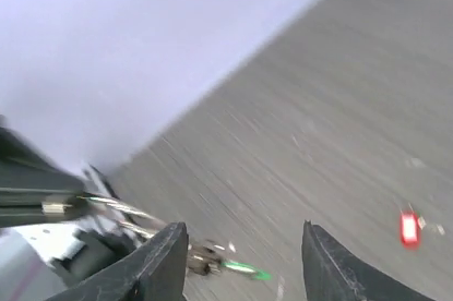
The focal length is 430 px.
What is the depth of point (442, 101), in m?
0.644
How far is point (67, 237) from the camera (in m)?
0.549
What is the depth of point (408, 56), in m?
0.718
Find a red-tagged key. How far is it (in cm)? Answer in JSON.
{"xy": [409, 218], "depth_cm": 56.1}
